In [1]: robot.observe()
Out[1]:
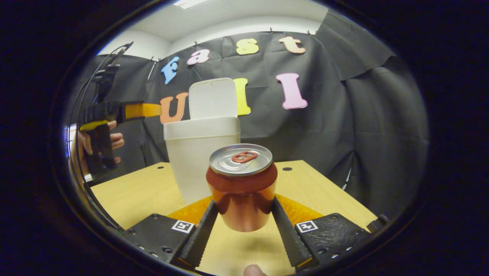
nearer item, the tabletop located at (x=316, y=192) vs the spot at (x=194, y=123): The spot at (x=194, y=123).
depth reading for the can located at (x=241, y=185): 8.4 centimetres.
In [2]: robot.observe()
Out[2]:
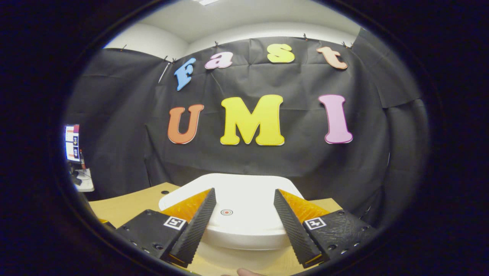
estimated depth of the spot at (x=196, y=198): 11.4 centimetres.
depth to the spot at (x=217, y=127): 69.6 centimetres.
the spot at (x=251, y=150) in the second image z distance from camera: 64.9 centimetres.
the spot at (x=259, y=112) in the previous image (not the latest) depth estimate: 76.4 centimetres.
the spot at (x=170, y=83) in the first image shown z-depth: 86.2 centimetres.
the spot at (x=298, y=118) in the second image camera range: 57.9 centimetres.
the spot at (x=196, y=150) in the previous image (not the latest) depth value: 26.9 centimetres.
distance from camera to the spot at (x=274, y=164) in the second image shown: 60.8 centimetres.
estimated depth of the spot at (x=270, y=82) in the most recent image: 62.5 centimetres.
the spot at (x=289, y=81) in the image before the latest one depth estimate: 68.3 centimetres.
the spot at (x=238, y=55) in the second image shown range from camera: 68.8 centimetres.
